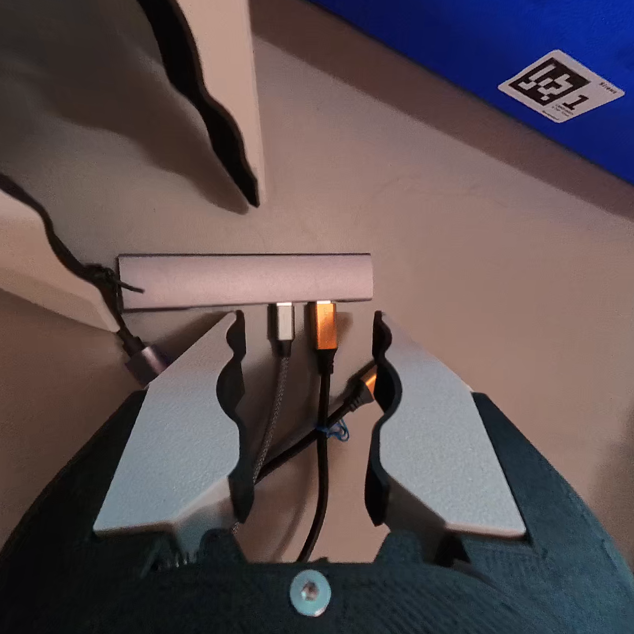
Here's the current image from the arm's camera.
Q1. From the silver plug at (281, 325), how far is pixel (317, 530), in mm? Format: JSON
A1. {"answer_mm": 94}

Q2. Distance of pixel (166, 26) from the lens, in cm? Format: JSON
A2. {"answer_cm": 8.9}

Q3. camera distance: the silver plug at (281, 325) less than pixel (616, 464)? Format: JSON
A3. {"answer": true}

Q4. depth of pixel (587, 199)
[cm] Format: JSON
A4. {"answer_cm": 21.4}

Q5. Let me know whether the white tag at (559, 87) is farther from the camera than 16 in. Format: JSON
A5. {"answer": false}

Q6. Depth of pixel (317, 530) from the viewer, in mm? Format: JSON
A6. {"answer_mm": 153}

